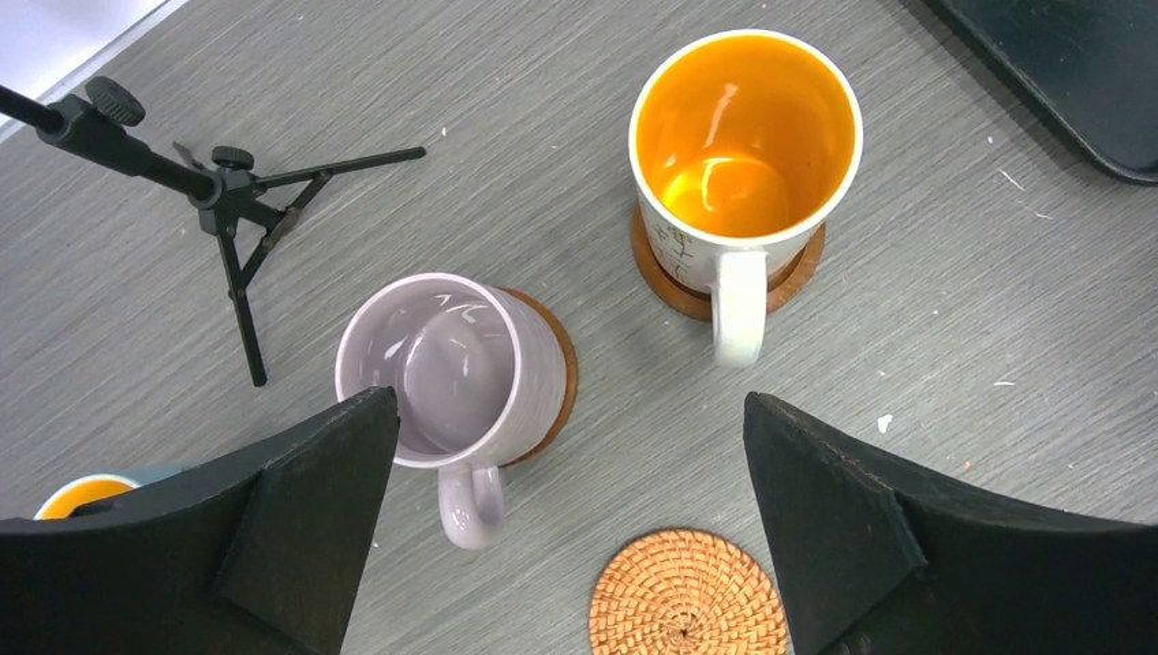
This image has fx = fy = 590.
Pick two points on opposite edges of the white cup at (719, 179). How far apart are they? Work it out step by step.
True size ≈ 8.1 cm
Edge pixels: (630, 132), (815, 231)
Size in the image = √((815 − 630)² + (231 − 132)²) = 210 px
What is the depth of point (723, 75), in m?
0.254
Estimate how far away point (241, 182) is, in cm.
33.4
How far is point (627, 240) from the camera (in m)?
0.359
